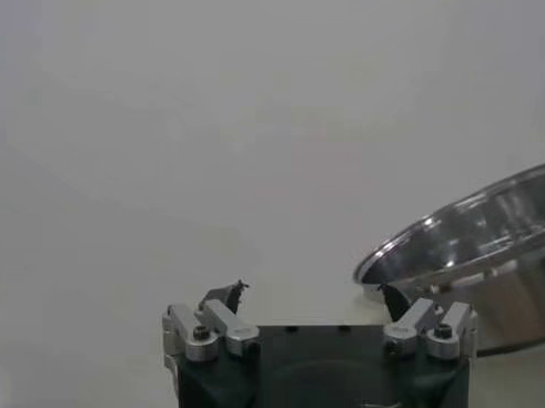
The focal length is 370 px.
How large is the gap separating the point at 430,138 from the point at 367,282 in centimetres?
37.2

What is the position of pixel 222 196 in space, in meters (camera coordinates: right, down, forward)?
(-0.087, -0.012, 0.654)

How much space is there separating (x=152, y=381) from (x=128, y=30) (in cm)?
62.0

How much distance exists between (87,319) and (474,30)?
2.893 ft

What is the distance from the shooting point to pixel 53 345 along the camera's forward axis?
0.668m

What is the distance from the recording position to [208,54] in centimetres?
63.8

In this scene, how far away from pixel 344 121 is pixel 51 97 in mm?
507

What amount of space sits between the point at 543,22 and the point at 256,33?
53.1 centimetres

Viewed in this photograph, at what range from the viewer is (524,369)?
0.837 feet

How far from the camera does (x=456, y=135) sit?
665 millimetres

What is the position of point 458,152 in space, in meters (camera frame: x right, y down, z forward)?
(0.350, -0.096, 0.668)

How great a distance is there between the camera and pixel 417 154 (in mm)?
663

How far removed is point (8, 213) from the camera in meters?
0.656

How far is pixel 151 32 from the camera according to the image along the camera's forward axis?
63.4 cm

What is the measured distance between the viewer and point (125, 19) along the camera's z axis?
2.070 ft

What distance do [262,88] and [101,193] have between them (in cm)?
33.6

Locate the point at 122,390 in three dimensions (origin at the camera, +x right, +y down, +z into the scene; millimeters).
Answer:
(-271, 339, 669)

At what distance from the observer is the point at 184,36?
2.086ft
